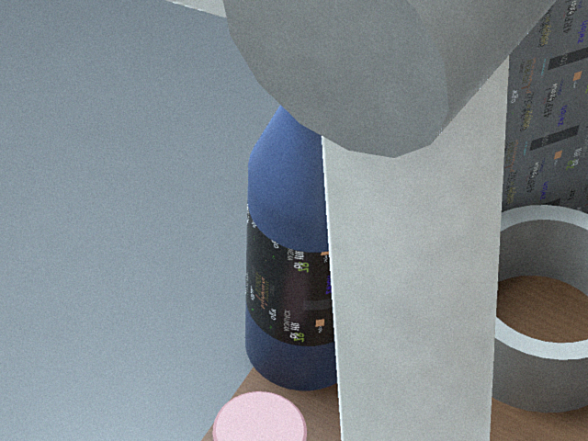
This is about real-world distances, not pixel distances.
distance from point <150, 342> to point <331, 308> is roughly 116mm
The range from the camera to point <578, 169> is 852mm.
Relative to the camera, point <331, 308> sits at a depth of 772mm.
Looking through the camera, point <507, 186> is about 835mm away.
